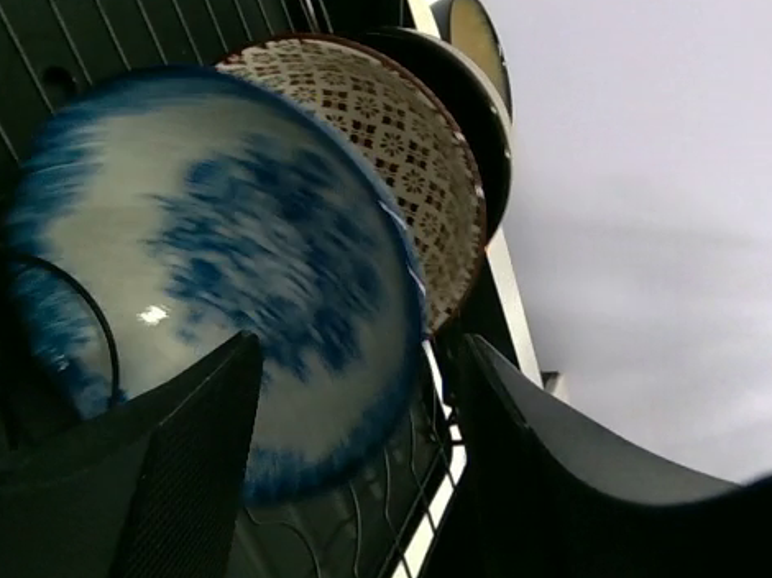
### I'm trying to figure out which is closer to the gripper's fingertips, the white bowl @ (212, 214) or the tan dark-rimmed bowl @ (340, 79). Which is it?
the white bowl

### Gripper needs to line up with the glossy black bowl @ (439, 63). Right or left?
right

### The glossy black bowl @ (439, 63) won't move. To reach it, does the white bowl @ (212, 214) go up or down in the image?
up

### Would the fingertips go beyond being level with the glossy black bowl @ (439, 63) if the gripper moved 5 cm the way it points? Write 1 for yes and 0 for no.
0

